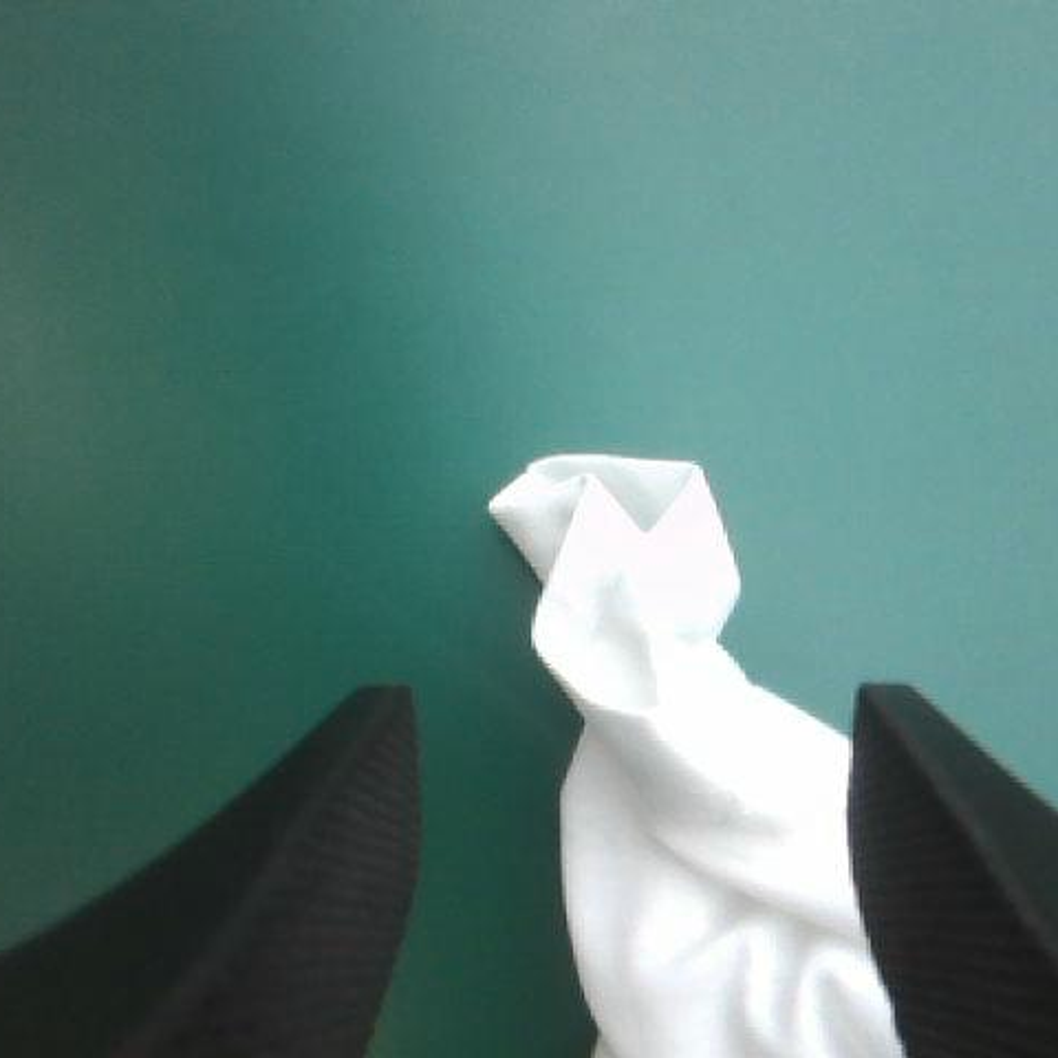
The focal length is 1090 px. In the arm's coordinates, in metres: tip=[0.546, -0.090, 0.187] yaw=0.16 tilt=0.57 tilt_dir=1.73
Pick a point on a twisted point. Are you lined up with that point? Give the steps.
Twisted point: pixel (620, 541)
Where the gripper would land: (642, 741)
Gap right in the picture: about -0.003 m
Gap up in the picture: about 0.036 m
Picture right, in the arm's axes = (cos(yaw), sin(yaw)) = (cos(0.16), sin(0.16)) = (0.987, 0.159)
Picture up, in the arm's axes = (-sin(yaw), cos(yaw)) = (-0.159, 0.987)
Move = gap right * picture right + gap up * picture up = -0.003 * (0.987, 0.159) + 0.036 * (-0.159, 0.987) = (-0.009, 0.035) m
Goal = tip + move = (0.546, -0.090) + (-0.009, 0.035) = (0.537, -0.055) m
Length of the move = sqrt((-0.009)^2 + 0.035^2) = 0.036 m
Lined up (within 0.02 m)? 0.036 >= 0.02, so no
